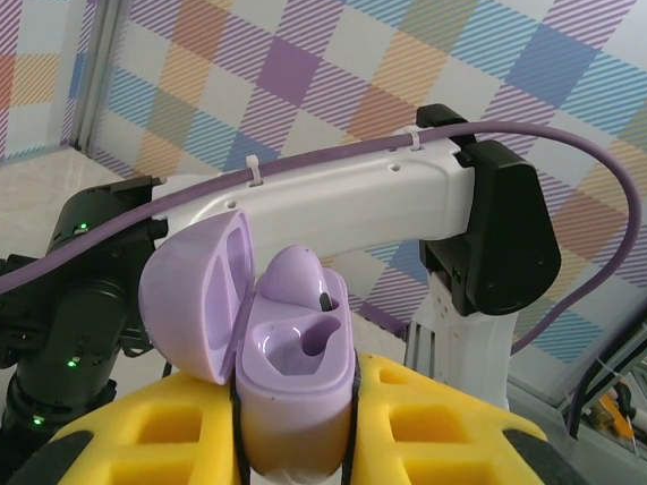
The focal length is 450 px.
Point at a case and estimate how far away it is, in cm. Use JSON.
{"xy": [291, 396], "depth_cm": 6.5}
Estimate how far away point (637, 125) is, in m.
0.623
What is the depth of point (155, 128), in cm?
86.0
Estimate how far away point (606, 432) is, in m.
0.761
